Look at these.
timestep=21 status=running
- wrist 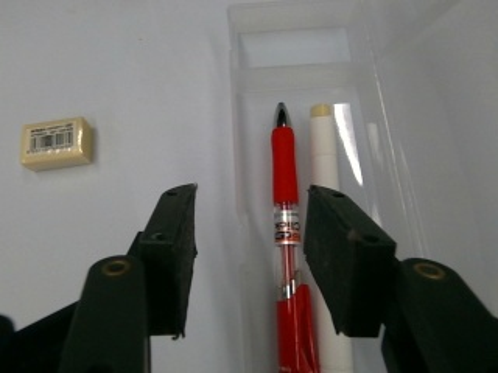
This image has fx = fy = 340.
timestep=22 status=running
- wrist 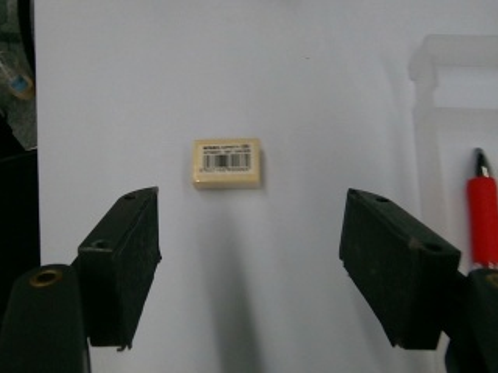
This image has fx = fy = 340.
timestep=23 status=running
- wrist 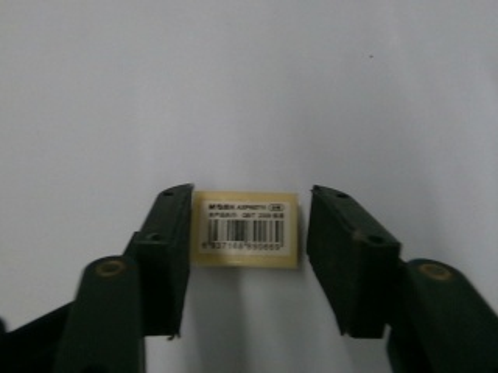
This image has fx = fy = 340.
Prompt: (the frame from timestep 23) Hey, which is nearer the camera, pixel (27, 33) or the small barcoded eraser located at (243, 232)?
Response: small barcoded eraser located at (243, 232)

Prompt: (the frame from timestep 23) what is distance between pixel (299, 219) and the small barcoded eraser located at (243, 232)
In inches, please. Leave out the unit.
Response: 0.9

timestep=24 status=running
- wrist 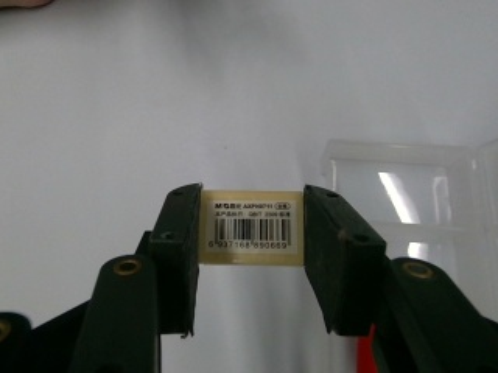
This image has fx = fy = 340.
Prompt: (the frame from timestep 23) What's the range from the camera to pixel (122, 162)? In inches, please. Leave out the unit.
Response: 4.8

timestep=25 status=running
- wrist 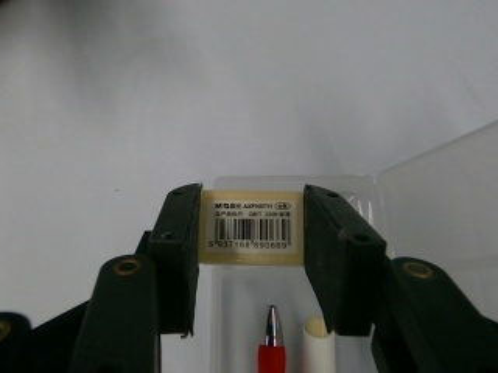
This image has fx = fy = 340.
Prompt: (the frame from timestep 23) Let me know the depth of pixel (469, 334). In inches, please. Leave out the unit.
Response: 2.1

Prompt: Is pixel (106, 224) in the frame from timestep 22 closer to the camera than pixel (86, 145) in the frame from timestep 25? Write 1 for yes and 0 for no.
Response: 1

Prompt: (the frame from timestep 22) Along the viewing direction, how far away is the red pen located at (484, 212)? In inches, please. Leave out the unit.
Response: 6.2

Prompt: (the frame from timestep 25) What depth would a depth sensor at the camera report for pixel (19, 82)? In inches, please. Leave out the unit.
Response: 7.8

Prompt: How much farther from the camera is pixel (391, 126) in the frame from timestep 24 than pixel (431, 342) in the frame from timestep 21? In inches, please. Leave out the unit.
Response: 5.9

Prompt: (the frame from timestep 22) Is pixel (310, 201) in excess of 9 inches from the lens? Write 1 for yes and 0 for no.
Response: 0

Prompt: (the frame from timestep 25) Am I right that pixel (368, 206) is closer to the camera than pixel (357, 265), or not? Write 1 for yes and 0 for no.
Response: 0

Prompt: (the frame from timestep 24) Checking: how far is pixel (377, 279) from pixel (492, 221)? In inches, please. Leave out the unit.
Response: 6.1

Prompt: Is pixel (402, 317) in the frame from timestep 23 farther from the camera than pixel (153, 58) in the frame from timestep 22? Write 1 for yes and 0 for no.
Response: 0

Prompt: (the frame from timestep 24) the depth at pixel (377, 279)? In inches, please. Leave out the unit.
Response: 2.8

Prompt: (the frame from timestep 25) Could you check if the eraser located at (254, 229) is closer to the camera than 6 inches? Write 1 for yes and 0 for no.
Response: 1

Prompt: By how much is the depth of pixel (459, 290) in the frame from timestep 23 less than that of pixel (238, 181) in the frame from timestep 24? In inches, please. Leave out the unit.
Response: 5.1

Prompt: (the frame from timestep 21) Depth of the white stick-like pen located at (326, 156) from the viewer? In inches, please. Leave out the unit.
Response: 6.6

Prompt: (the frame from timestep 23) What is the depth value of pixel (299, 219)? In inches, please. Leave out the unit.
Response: 4.6

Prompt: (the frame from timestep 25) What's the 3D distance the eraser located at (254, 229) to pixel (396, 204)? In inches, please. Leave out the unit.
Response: 4.4

